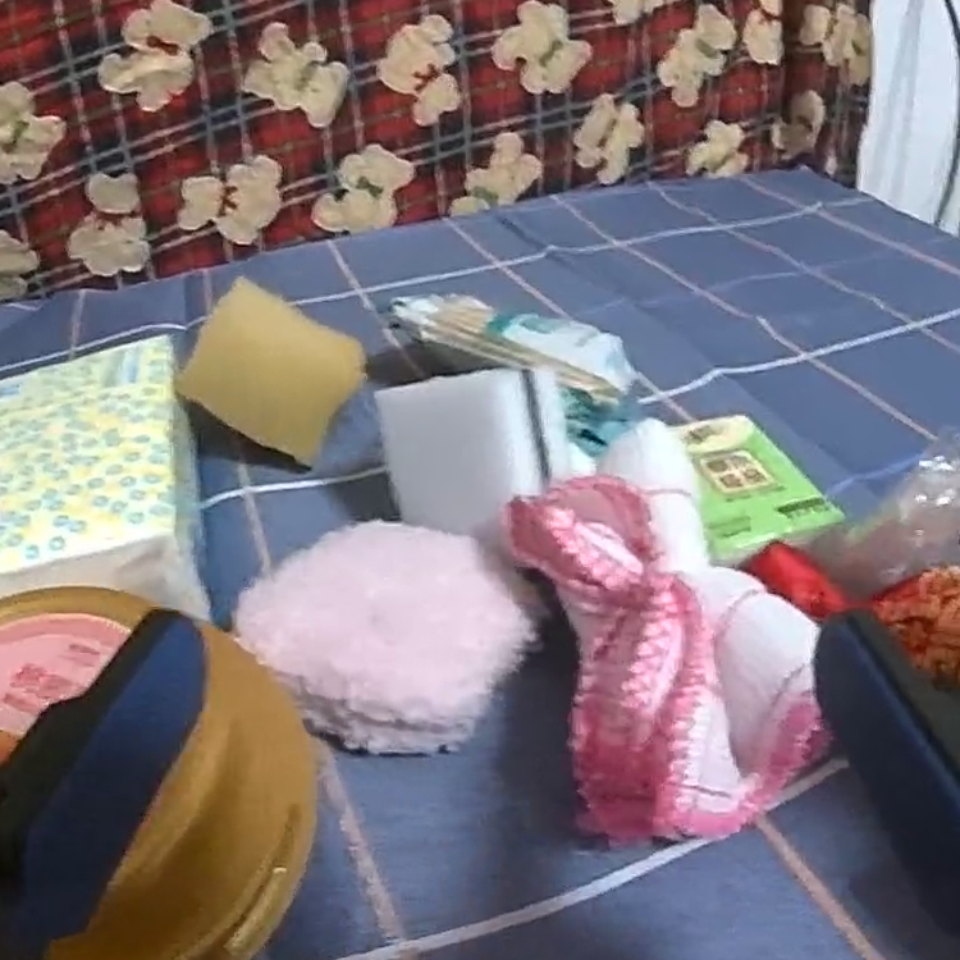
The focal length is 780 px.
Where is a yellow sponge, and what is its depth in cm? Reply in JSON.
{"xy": [270, 370], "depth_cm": 27.7}
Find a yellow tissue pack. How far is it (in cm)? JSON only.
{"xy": [64, 480], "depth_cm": 20.2}
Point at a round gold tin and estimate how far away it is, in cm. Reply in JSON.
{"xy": [206, 878], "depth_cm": 11.4}
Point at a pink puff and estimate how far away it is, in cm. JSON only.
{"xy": [391, 630], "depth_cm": 18.3}
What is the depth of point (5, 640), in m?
0.151
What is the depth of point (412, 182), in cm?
55.7
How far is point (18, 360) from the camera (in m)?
0.393
